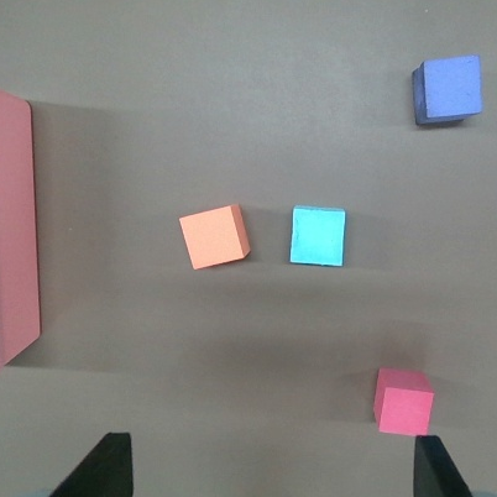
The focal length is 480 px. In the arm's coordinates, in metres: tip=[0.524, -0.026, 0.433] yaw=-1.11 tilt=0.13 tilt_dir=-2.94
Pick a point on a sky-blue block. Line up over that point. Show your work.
Sky-blue block: pixel (319, 228)
Spot straight below the gripper: (307, 248)
Offset right in the image ≈ 0.014 m
Offset up in the image ≈ 0.023 m
Image right, in the arm's axes = (cos(yaw), sin(yaw)) = (cos(-1.11), sin(-1.11)) = (0.445, -0.896)
Image up, in the arm's axes = (-sin(yaw), cos(yaw)) = (0.896, 0.445)
Move = offset right · image right + offset up · image up = 0.014 · (0.445, -0.896) + 0.023 · (0.896, 0.445) = (0.027, -0.002) m
New position = tip + move = (0.524, -0.026) + (0.027, -0.002) = (0.551, -0.028) m
Length of the move = √(0.027² + (-0.002)²) = 0.027 m
Lined up already (within 0.02 m)? 0.027 ≥ 0.02, so no
